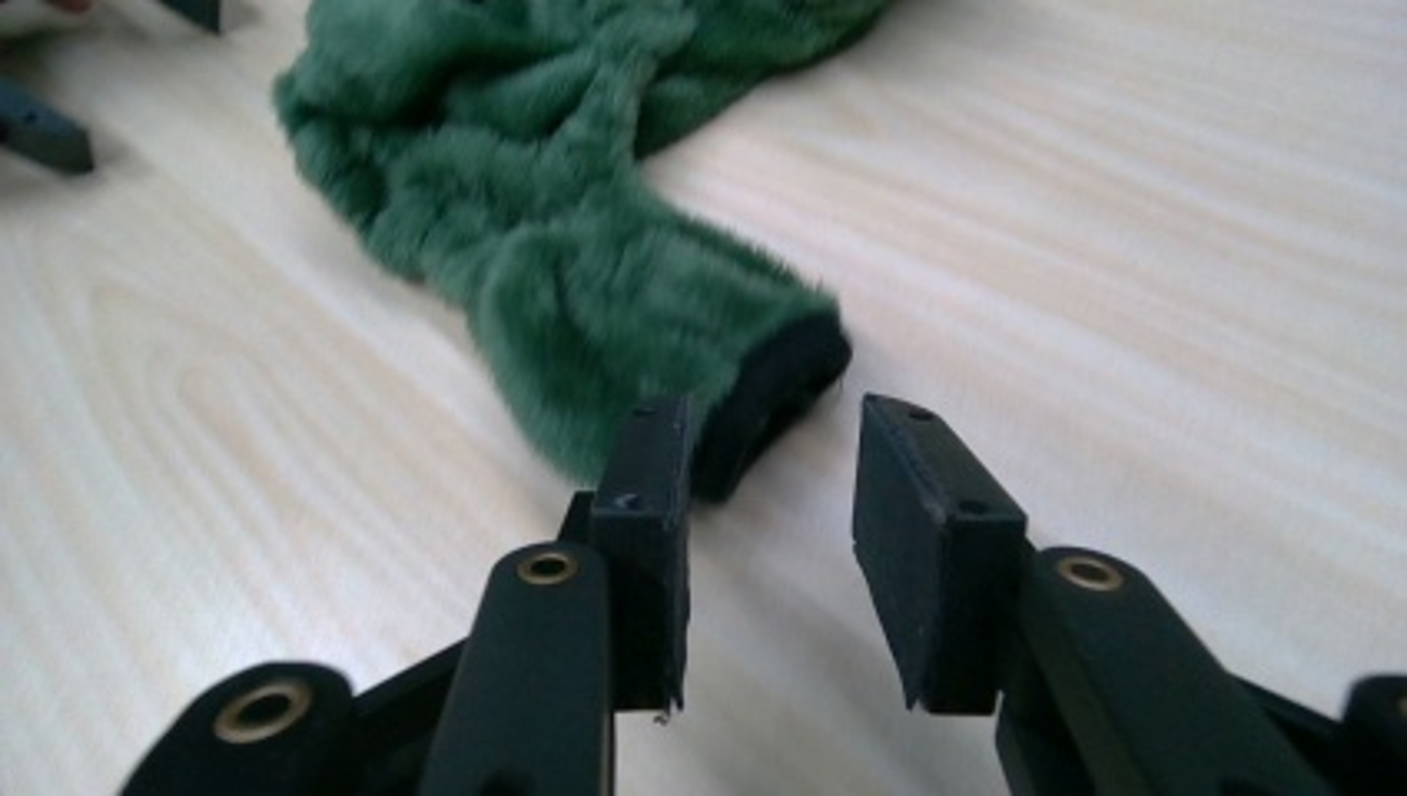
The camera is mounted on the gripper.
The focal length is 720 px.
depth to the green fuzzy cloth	17.6 cm.
